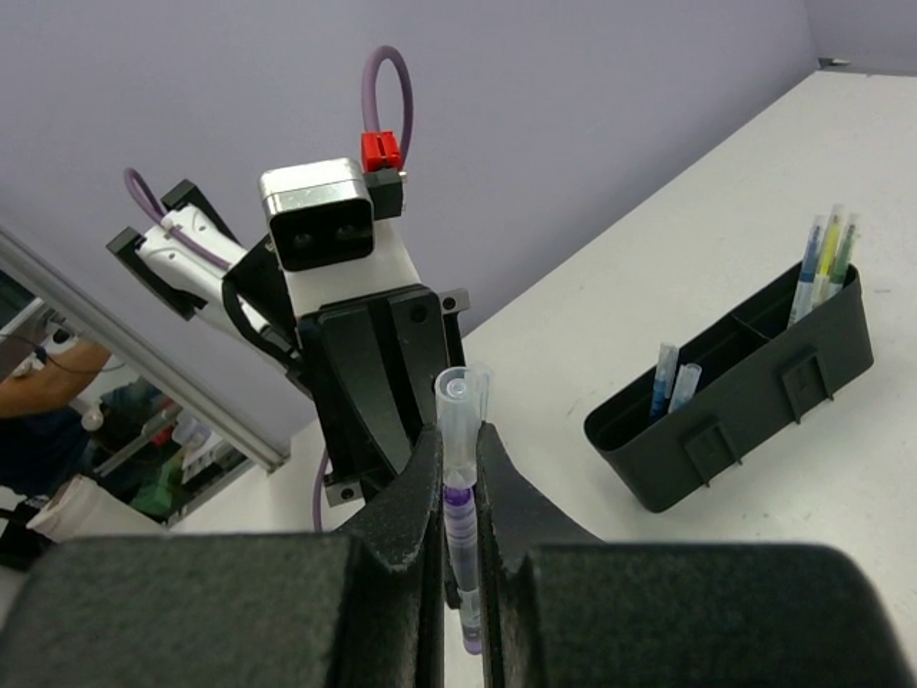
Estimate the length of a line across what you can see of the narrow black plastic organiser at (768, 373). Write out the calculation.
Actual size ≈ 22.6 cm
Opposite edges: (617, 472), (860, 297)
Apparent size = √((860 − 617)² + (472 − 297)²) = 299 px
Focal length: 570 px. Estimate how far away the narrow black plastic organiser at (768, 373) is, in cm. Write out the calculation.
Distance from the camera = focal length × actual size / apparent size = 570 × 22.6 / 299 = 43.1 cm
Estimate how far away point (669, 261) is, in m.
0.701
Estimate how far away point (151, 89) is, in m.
0.630
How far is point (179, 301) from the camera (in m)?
0.521
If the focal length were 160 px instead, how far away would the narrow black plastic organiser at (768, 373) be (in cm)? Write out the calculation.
Distance from the camera = focal length × actual size / apparent size = 160 × 22.6 / 299 = 12.1 cm
